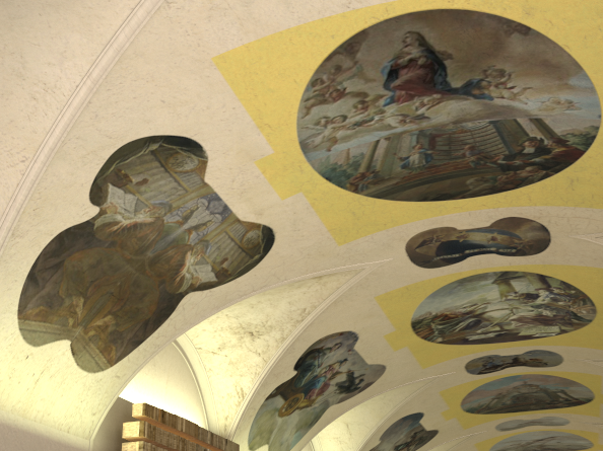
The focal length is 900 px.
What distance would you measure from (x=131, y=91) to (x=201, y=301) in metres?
4.74

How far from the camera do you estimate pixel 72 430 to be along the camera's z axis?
12425mm

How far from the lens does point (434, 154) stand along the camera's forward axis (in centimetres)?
1223

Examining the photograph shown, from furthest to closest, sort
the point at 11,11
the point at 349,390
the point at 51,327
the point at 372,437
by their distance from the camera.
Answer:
1. the point at 372,437
2. the point at 349,390
3. the point at 51,327
4. the point at 11,11

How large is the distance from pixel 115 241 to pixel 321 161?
2835 millimetres

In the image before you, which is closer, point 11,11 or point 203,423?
point 11,11

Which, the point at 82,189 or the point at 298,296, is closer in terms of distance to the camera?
the point at 82,189

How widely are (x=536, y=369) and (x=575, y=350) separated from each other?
2150 mm

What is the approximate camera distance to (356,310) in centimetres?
1678

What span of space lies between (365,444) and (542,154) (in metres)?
13.7

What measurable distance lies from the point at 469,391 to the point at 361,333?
7.45 m

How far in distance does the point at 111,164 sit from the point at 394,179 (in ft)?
13.8

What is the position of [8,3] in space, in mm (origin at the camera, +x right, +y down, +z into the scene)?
(-2632, -2000, 8505)

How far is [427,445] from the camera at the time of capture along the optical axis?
27.7 m

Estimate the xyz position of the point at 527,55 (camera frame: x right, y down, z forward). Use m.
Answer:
(2.53, -1.91, 10.00)

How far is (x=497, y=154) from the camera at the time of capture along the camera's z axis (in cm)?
1220

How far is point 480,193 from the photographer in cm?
1331

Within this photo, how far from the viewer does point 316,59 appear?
33.0 feet

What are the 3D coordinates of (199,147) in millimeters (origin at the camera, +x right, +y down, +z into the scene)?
(-1202, -923, 10903)

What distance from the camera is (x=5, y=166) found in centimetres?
985

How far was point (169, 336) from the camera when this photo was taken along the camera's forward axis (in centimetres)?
1366

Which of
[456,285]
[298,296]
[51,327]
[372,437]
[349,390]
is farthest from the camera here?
[372,437]

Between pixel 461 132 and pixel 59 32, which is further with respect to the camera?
pixel 461 132
